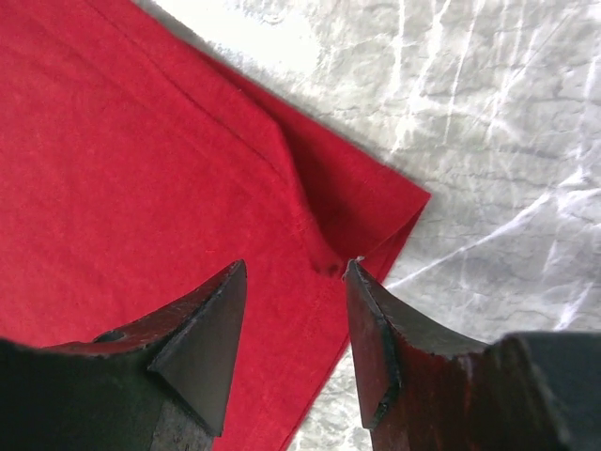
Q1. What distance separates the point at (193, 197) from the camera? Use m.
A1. 0.211 m

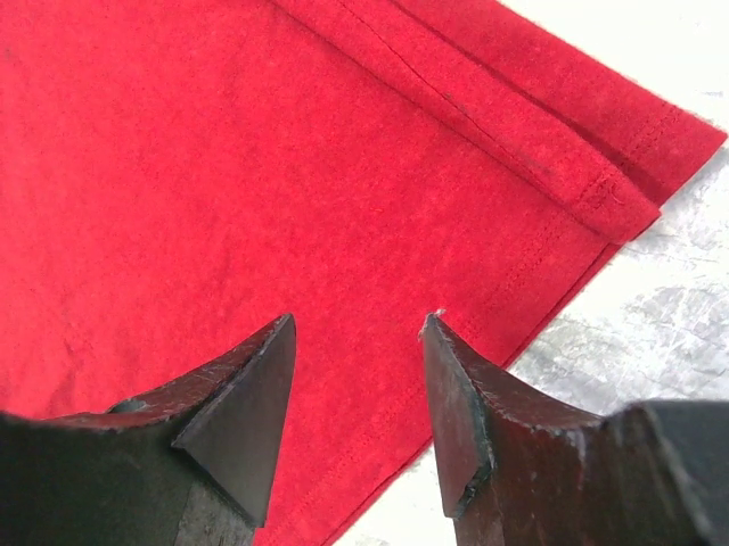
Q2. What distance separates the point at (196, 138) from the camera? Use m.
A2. 0.249 m

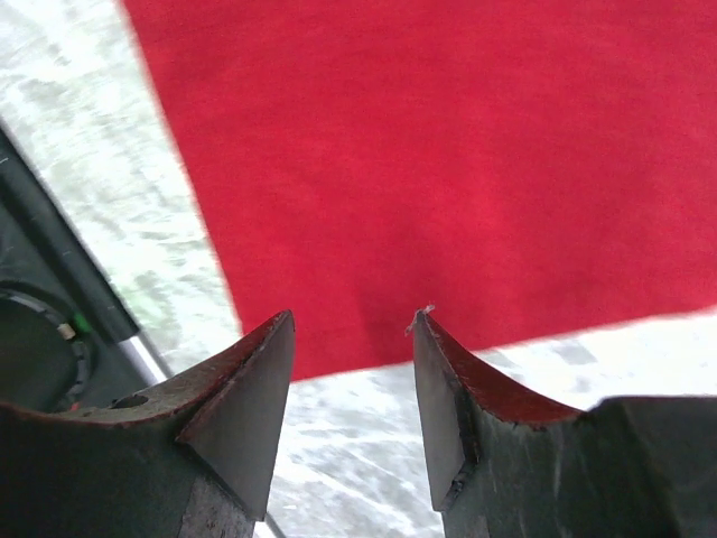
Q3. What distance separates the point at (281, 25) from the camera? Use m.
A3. 0.163 m

